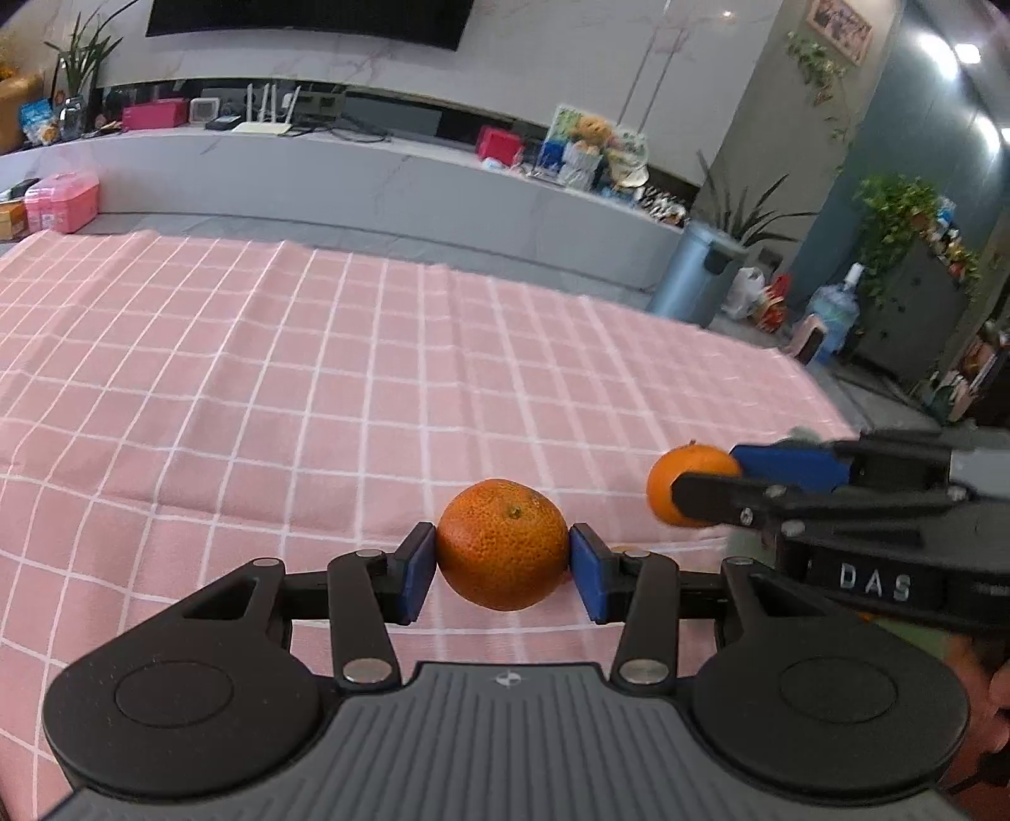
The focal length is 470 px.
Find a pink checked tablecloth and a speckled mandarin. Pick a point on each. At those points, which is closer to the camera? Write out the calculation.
Pink checked tablecloth: pixel (252, 378), depth ≈ 29.0 cm
Speckled mandarin: pixel (501, 553), depth ≈ 13.8 cm
Compare the depths: 13.8 < 29.0
Closer: speckled mandarin
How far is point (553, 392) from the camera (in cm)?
38.2
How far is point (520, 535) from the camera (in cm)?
14.0
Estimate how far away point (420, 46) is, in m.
1.252
